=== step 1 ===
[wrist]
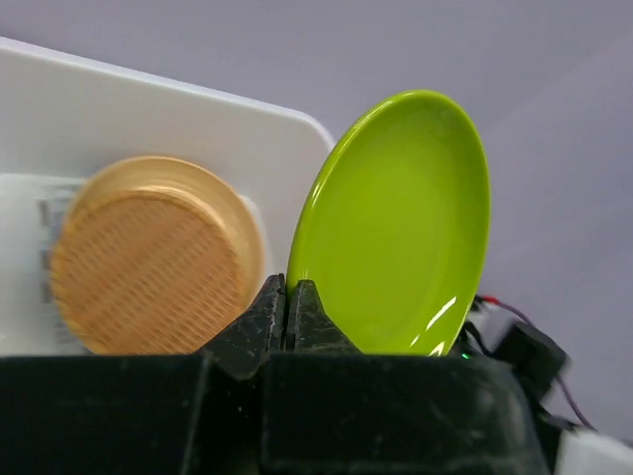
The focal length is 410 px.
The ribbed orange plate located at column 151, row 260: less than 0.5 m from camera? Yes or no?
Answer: Yes
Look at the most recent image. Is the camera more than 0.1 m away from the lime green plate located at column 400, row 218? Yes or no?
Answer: Yes
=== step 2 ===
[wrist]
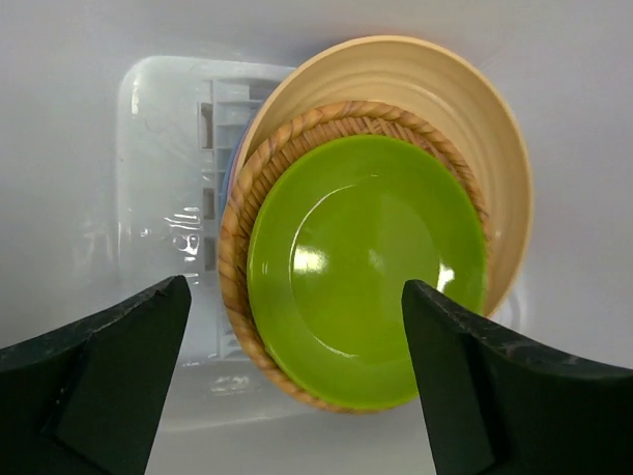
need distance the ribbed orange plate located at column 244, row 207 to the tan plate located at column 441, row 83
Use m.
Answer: 0.146 m
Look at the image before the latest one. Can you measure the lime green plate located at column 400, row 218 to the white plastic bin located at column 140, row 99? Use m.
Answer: 0.278 m
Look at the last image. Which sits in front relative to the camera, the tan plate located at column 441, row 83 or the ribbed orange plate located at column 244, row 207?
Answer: The ribbed orange plate
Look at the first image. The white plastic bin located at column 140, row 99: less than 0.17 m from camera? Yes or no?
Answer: No
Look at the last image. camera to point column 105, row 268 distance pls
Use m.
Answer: 0.240 m
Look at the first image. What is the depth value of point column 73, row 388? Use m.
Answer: 0.032 m
